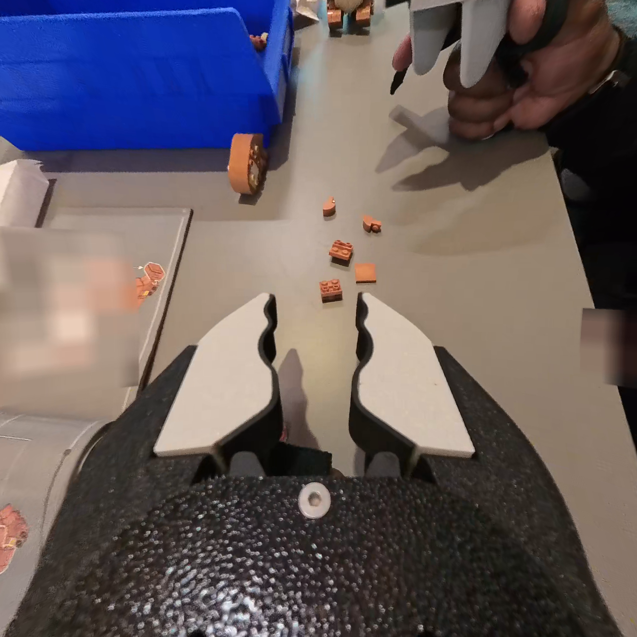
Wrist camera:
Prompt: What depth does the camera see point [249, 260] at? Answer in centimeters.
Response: 22.3

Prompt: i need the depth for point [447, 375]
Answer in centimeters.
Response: 8.1

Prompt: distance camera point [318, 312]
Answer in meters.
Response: 0.204

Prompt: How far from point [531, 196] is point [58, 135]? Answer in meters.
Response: 0.446

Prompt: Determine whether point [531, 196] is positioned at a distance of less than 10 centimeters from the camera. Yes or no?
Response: no

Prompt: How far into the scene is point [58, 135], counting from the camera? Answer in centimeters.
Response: 26.1

